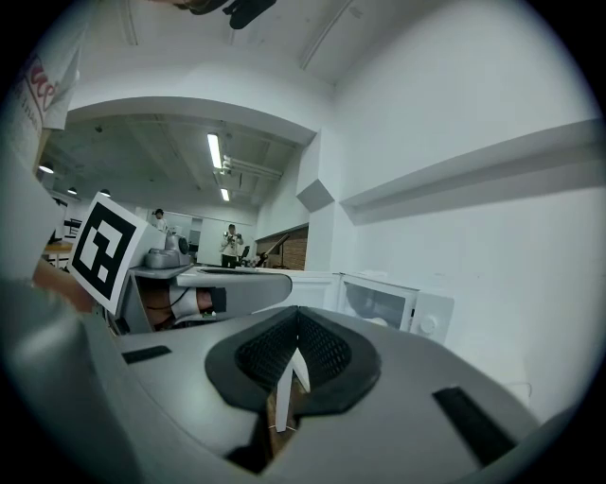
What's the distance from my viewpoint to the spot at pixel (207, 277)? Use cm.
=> Around 8.9 cm.
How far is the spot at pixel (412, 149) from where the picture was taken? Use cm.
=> Roughly 51.0 cm from the viewpoint.
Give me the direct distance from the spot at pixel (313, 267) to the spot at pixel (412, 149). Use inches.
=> Looks like 40.1 in.
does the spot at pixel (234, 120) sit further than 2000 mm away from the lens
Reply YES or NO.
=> NO
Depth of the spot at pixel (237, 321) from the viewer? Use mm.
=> It's roughly 77 mm from the lens.
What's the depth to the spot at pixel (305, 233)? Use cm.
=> Roughly 195.7 cm from the viewpoint.
